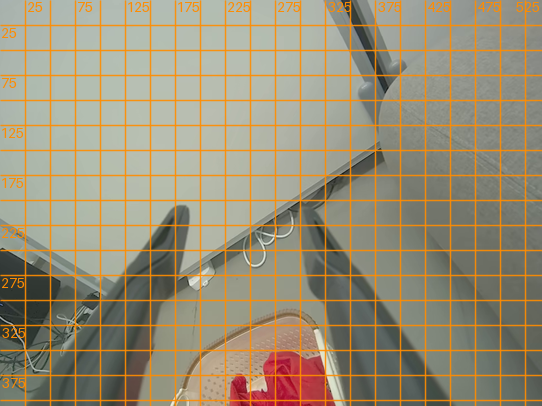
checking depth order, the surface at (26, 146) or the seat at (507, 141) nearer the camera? the seat at (507, 141)
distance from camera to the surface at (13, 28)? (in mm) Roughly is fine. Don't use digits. four hundred fifty-eight millimetres
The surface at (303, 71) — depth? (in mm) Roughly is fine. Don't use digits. six hundred fourteen millimetres
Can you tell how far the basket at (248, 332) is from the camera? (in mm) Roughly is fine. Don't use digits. five hundred millimetres
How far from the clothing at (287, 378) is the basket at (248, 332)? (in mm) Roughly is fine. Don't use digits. one hundred four millimetres
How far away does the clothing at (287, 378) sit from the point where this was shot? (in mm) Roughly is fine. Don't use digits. four hundred twenty-nine millimetres
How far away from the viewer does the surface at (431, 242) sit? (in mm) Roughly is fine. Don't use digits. five hundred eighty-one millimetres
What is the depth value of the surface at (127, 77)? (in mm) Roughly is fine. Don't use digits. five hundred forty-seven millimetres
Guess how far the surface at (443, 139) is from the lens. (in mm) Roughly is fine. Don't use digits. two hundred eighty-seven millimetres
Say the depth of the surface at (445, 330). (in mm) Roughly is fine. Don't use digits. four hundred sixty-six millimetres
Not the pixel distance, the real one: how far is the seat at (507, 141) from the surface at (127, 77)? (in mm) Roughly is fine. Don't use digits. six hundred twenty-four millimetres
